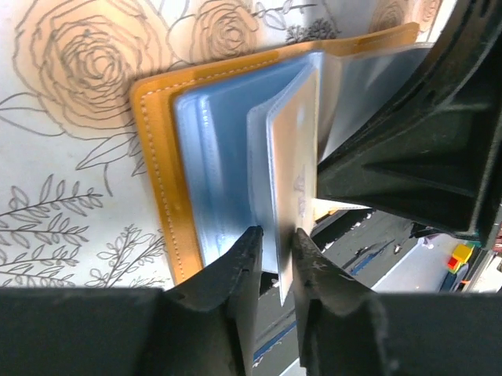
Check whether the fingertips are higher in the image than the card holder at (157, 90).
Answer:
no
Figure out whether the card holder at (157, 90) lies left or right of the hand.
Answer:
left
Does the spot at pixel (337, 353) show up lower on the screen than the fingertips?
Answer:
yes
